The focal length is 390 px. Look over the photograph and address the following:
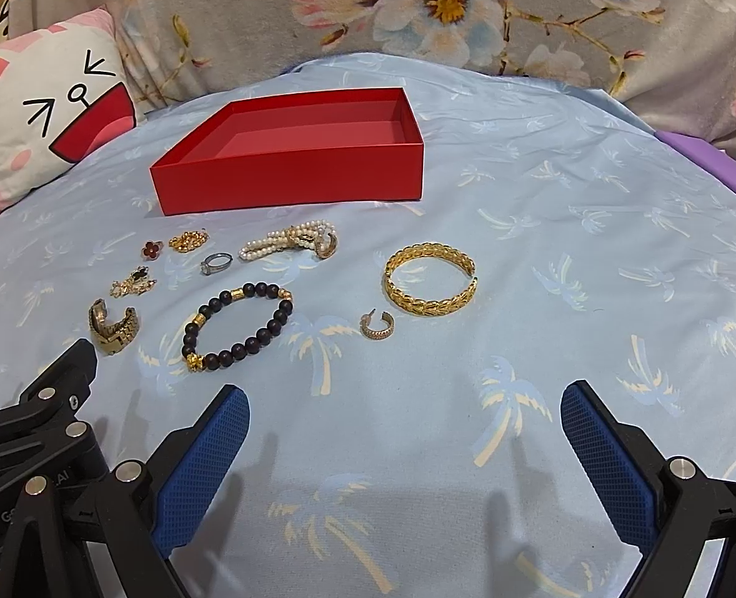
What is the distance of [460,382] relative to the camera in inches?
6.95

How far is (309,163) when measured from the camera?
0.292 m

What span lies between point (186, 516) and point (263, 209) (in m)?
0.279

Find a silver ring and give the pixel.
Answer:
[216,263]

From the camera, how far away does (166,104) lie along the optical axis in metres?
0.641

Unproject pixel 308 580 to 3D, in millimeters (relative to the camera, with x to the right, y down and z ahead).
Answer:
(-24, 101, 111)

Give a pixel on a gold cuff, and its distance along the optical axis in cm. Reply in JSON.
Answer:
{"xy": [429, 282], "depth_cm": 23.4}

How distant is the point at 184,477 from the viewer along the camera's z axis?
0.246 feet

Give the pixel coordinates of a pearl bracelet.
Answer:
(290, 240)

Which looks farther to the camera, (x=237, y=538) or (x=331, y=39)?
(x=331, y=39)

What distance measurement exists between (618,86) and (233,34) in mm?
704

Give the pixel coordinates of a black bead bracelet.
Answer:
(238,326)

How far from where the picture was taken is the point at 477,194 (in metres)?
0.322

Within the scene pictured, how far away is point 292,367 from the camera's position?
0.189m

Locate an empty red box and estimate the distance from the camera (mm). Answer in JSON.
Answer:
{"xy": [290, 161], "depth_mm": 290}

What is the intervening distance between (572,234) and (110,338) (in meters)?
0.332

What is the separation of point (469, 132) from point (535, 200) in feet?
0.617

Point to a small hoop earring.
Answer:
[379, 324]

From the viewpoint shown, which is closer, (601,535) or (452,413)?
(601,535)

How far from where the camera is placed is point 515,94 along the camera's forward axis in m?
0.494

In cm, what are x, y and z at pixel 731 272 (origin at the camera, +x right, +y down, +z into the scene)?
(31.5, -1.9, 22.5)

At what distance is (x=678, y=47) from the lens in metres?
0.401

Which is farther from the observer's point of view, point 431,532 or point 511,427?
point 511,427
